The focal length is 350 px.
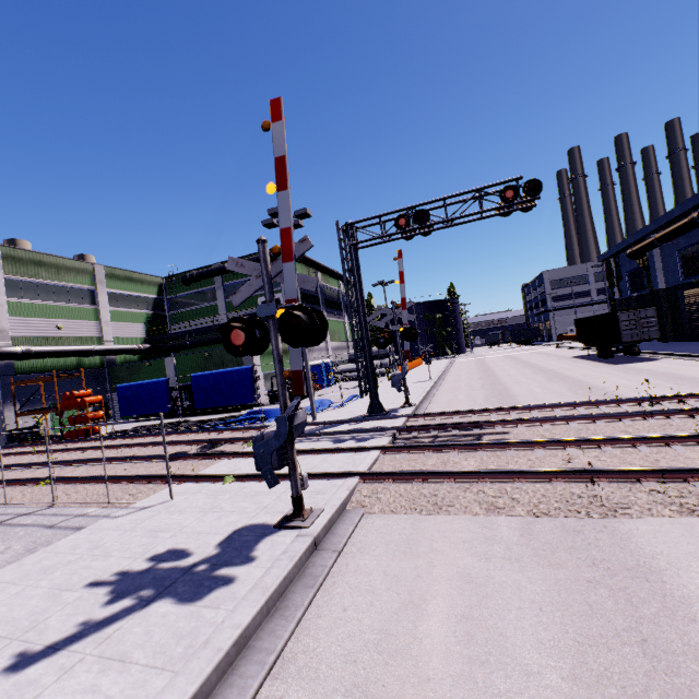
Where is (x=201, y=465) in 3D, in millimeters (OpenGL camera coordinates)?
(-4777, -3755, -11281)

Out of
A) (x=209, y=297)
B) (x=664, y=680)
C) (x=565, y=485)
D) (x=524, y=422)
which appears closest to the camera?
(x=664, y=680)

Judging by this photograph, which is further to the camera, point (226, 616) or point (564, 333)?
point (564, 333)

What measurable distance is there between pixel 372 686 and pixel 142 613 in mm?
2999

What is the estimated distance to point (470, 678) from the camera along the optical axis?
125 inches

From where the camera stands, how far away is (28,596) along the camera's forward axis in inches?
199

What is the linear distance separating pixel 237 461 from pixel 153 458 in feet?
13.3

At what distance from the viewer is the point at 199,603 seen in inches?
172

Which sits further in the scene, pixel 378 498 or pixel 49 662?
pixel 378 498

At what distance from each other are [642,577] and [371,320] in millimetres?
13301

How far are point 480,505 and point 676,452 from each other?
4.67 metres

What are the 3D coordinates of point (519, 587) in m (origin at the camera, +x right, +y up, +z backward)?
(2.07, -2.89, -4.25)

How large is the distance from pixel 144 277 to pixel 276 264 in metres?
39.0

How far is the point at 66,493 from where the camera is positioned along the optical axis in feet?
33.7

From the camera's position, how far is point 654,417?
32.8 ft

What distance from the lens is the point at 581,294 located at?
7200cm

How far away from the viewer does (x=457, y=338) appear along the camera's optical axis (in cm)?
7544

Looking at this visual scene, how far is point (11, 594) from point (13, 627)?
3.60 ft

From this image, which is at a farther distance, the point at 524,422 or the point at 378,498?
the point at 524,422

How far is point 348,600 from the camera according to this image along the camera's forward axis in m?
4.44

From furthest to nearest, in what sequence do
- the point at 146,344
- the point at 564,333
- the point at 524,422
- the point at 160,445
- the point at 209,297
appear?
the point at 564,333, the point at 209,297, the point at 146,344, the point at 160,445, the point at 524,422

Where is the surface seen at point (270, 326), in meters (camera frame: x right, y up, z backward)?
(-1.43, 0.42, -6.31)

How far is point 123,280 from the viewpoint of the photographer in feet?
119
